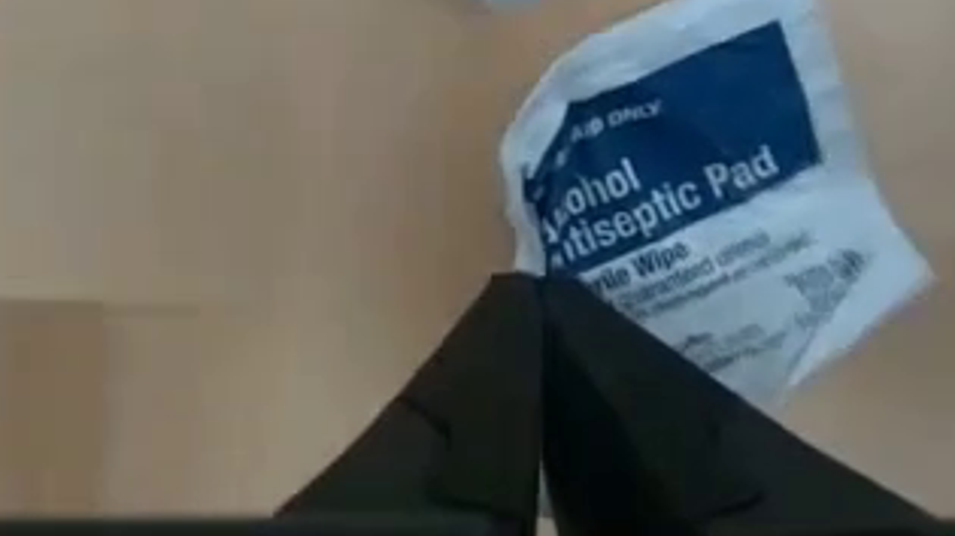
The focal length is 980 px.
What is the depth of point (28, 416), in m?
0.119
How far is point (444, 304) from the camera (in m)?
0.113
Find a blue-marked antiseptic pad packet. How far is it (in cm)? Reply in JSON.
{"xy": [701, 189], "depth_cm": 10.8}
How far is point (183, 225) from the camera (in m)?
0.114
